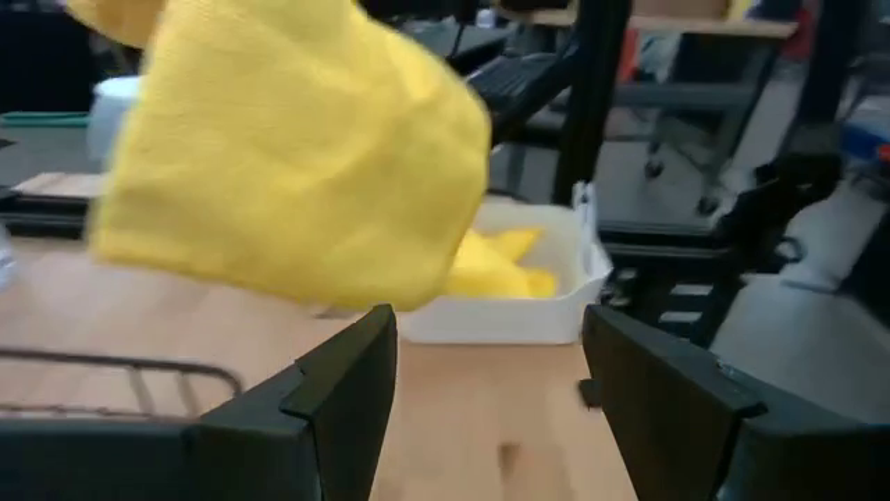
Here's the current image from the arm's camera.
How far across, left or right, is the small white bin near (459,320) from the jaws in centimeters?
0.1 cm to the left
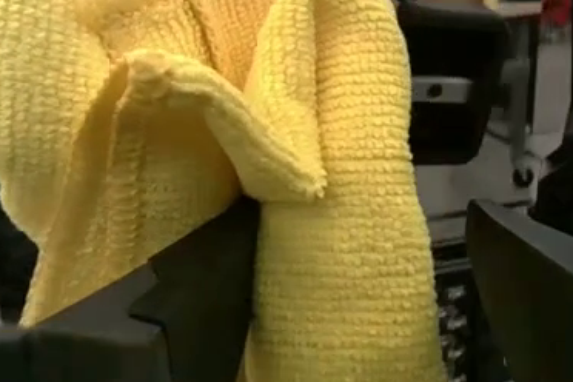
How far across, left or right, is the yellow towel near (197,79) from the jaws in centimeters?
3.1 cm to the left
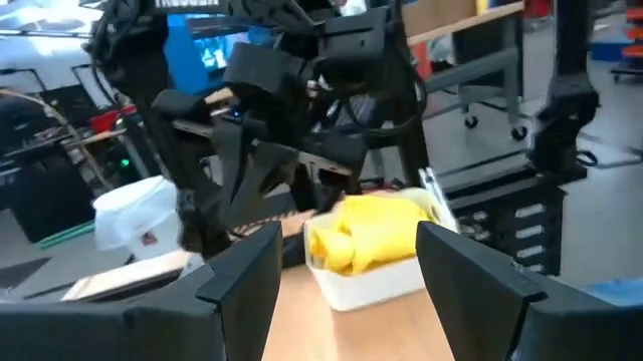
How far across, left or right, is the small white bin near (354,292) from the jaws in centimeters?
2.7 cm to the right
